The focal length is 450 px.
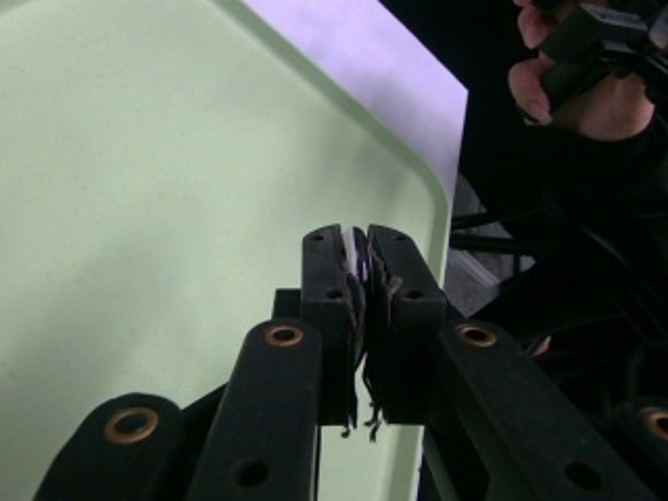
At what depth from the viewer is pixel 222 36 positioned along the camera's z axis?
27.8 cm

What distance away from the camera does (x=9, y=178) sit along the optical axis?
0.163 metres

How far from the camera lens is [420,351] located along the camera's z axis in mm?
81

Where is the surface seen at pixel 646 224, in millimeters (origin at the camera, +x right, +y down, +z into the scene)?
(242, -20, 363)

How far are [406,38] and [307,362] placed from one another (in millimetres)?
458

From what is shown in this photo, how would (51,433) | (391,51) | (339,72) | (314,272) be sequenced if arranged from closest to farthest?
(314,272), (51,433), (339,72), (391,51)

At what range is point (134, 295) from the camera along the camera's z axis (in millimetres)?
173

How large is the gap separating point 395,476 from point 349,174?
17.6cm

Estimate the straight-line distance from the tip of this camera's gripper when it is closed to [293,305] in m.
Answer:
0.026

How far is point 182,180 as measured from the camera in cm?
21.1

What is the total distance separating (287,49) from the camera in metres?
0.301

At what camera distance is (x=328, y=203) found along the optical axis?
0.268m

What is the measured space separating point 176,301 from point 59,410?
57 mm

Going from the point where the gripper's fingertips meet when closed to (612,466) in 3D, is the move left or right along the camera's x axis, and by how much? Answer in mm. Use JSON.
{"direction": "right", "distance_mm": 26}

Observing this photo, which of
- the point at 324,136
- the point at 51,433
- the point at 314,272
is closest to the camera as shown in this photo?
the point at 314,272

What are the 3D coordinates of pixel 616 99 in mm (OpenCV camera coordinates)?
(175, -94, 288)

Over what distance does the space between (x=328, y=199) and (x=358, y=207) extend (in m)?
0.023

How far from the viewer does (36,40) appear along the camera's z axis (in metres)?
0.195

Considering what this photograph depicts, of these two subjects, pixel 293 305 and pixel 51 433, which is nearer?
pixel 293 305

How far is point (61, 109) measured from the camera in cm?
18.8

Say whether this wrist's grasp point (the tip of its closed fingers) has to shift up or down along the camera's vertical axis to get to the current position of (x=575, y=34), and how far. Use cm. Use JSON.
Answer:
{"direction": "up", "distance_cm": 10.2}

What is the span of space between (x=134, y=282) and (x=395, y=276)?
12.7 centimetres

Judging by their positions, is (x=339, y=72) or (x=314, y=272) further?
(x=339, y=72)

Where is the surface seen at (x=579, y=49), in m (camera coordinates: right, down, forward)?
(0.109, -0.090, 0.206)

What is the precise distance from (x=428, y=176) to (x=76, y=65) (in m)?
0.236

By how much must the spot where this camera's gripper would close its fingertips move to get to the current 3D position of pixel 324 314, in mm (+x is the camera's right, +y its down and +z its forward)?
(-5, 4, -35)

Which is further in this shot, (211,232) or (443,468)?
(211,232)
